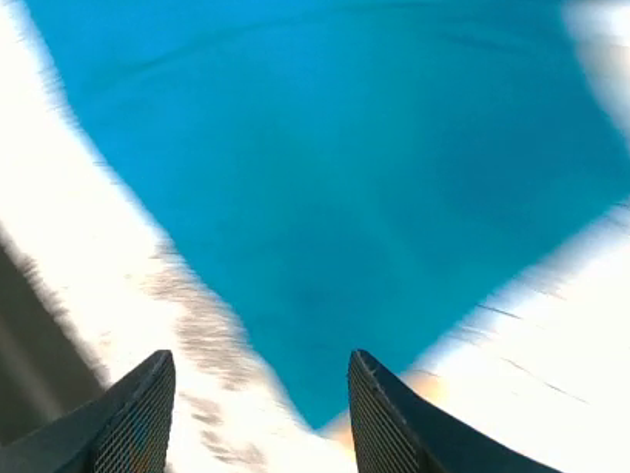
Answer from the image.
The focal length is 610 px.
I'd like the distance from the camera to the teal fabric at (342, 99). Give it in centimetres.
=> 22.6 centimeters
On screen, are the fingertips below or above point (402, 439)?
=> Above
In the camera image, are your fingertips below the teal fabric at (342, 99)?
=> Yes
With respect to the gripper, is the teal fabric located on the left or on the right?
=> Right
